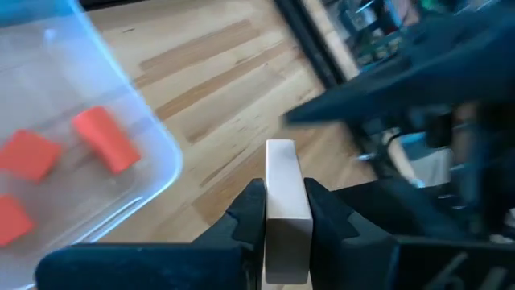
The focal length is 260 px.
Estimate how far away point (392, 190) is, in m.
0.155
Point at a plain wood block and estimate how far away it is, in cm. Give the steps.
Position in the image: (288, 210)
Endpoints: (267, 211), (310, 212)
Span in the image = √((310 - 267)² + (212 - 211)²) = 43 px
Actual span ≈ 1.4 cm
Distance from the camera = focal length × actual span / span in the image = 260 × 1.4 / 43 = 8.5 cm
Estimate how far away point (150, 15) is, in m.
0.331
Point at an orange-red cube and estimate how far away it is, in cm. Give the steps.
Position in the image: (29, 153)
Endpoints: (18, 176), (39, 135)
Span in the image = √((39 - 18)² + (176 - 135)²) = 46 px
Actual span ≈ 3.6 cm
Distance from the camera = focal length × actual span / span in the image = 260 × 3.6 / 46 = 20.3 cm
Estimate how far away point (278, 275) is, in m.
0.084
